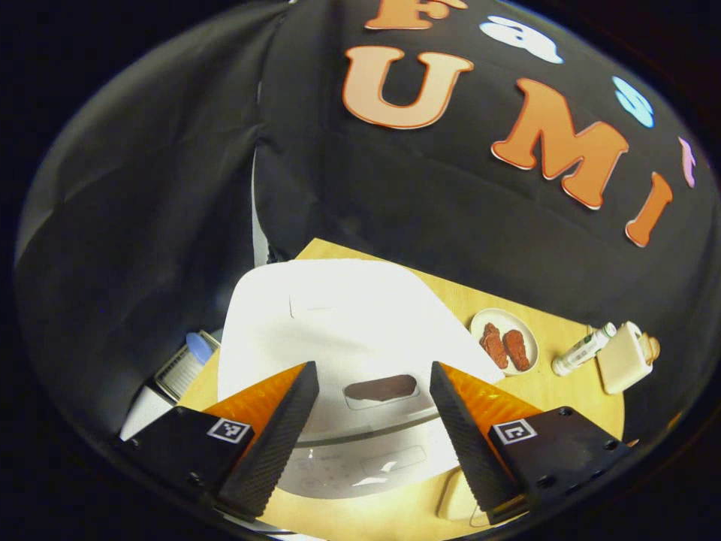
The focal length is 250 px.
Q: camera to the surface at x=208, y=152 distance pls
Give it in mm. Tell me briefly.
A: Close to 500 millimeters.
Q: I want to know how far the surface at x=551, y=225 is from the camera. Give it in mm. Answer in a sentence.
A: It's about 448 millimeters away.
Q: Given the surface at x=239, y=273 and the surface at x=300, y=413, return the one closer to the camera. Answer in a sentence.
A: That's the surface at x=300, y=413.
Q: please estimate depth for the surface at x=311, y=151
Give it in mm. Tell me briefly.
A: About 659 millimeters.
